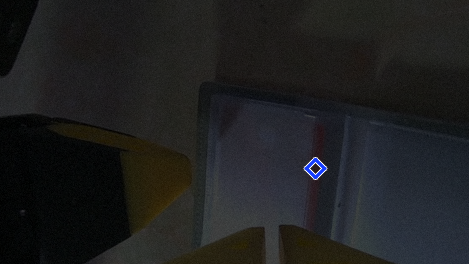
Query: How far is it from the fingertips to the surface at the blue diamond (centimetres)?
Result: about 5 centimetres
